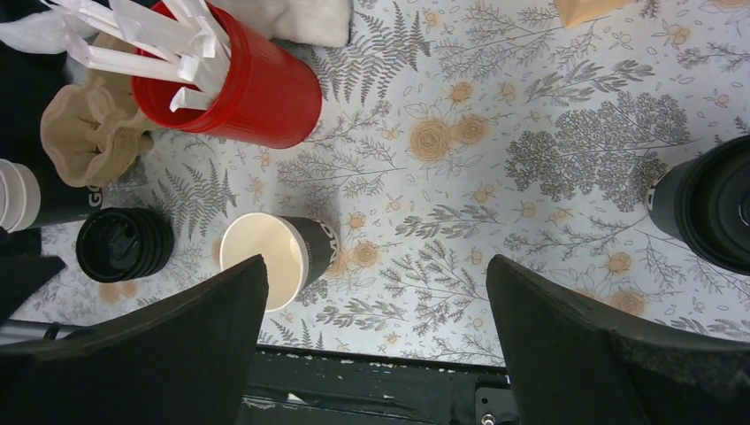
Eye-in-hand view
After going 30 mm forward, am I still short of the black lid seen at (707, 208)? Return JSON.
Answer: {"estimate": true}
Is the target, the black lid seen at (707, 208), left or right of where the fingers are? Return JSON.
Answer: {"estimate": "right"}
